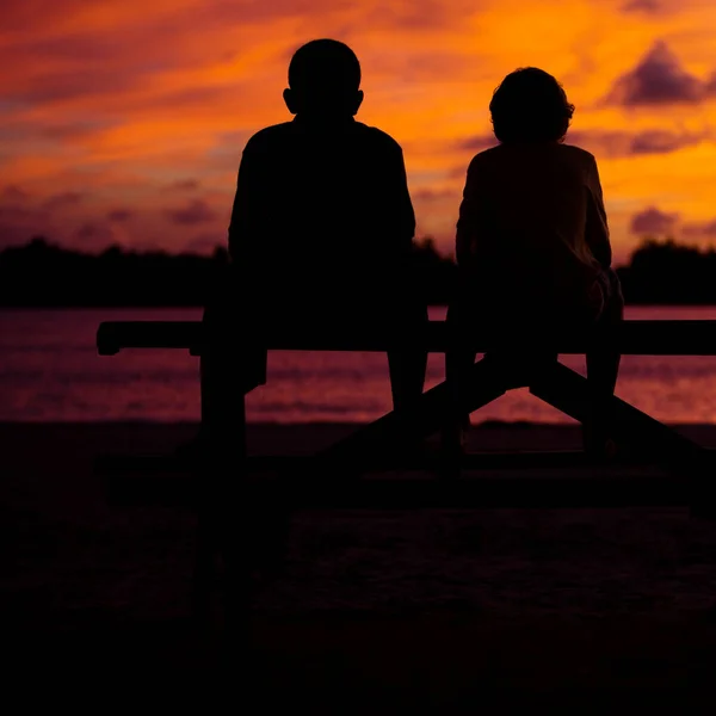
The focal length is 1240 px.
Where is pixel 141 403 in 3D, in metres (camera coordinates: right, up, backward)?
(-6.01, -1.27, -34.31)

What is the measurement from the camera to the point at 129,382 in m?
46.3

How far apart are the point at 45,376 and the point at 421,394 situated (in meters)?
49.0

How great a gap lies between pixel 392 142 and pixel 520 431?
1151cm

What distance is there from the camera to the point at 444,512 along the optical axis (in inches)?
300

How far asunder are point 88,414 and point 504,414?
32.3 feet

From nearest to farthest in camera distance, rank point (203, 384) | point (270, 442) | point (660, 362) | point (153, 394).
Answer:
point (203, 384) < point (270, 442) < point (153, 394) < point (660, 362)

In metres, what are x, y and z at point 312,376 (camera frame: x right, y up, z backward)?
(-1.86, -0.75, -49.94)

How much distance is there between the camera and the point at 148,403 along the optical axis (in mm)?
34312

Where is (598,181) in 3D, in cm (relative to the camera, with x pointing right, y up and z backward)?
(91, 67, -470)

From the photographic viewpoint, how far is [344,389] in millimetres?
41031

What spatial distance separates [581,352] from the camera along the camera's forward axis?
426cm

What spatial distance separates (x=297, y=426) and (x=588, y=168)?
12.7m

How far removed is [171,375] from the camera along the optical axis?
2064 inches

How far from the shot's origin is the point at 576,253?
14.8 feet

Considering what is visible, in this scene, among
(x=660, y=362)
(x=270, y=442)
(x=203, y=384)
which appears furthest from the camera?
(x=660, y=362)

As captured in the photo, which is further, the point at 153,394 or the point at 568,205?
the point at 153,394

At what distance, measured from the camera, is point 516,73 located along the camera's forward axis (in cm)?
462

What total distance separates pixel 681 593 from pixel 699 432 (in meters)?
10.7

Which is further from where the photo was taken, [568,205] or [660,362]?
[660,362]

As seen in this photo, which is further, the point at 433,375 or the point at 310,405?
the point at 433,375

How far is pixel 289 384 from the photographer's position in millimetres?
43500

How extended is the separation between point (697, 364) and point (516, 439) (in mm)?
51089
